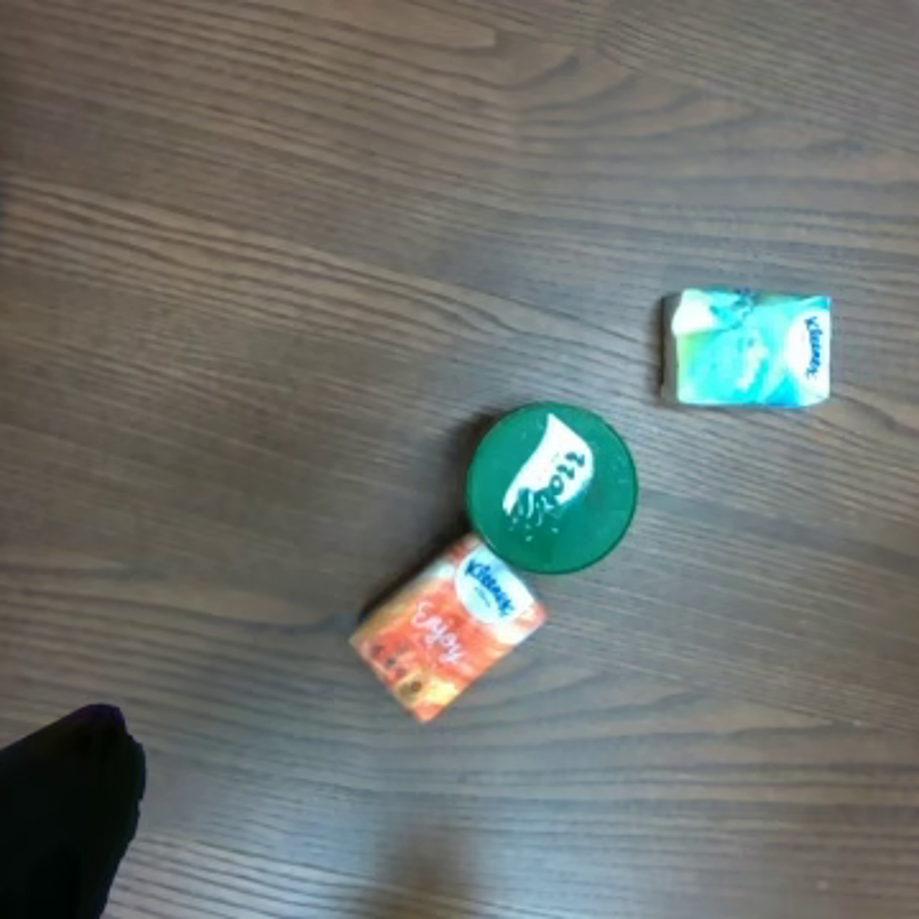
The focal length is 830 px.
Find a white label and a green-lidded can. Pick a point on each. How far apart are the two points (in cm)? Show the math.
White label: at (491, 588), depth ≈ 36.7 cm
Green-lidded can: at (552, 488), depth ≈ 30.7 cm
Offset across the image ≈ 5.3 cm
Depth offset = 36.7 - 30.7 = 6.0 cm
Total distance = √(offset across the image² + depth offset²) = √(5.3² + 6.0²) = 8.0 cm
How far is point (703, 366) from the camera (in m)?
0.373
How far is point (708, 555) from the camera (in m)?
0.402
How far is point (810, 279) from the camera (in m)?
0.405
